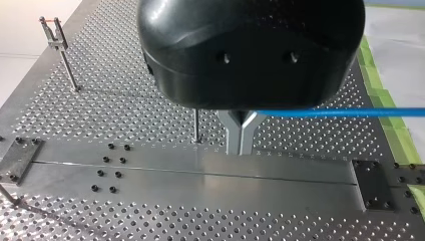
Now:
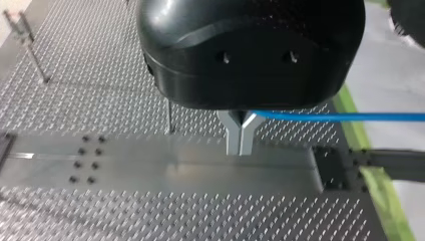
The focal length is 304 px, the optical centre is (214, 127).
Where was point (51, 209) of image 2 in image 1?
[71, 219]
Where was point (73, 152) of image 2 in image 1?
[98, 159]
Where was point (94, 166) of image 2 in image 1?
[118, 175]
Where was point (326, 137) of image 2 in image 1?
[368, 150]
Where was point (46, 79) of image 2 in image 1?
[78, 87]
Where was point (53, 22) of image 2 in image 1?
[89, 33]
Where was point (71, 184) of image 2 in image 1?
[93, 193]
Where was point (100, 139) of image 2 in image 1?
[126, 146]
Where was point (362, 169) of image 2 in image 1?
[411, 187]
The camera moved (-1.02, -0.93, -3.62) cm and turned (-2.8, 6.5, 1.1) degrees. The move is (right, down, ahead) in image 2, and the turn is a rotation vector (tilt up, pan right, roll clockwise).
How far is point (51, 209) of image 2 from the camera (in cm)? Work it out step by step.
Same point in image 1: (71, 219)
Lens distortion: small
Corrected for the turn = (71, 219) rotated by (2.8, -6.5, -1.1) degrees = (31, 211)
Disparity in x = 31 − 51 = -20 px
Pixels from centre = 31 − 214 = -183 px
Depth = (focal length × move right − pixels from centre × move ahead) ÷ disparity = (304 × (-1.02) − (-183) × (-3.62)) ÷ (-20) = (-310.08 − 662.46) ÷ (-20) = -972.54 ÷ (-20) = 48.6 cm
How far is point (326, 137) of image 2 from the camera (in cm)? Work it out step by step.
Same point in image 1: (368, 150)
Lens distortion: small
Corrected for the turn = (368, 150) rotated by (2.8, -6.5, -1.1) degrees = (327, 132)
Disparity in y = 132 − 137 = -5 px, too small to triangulate
Estimated depth ≈ 65.1 cm
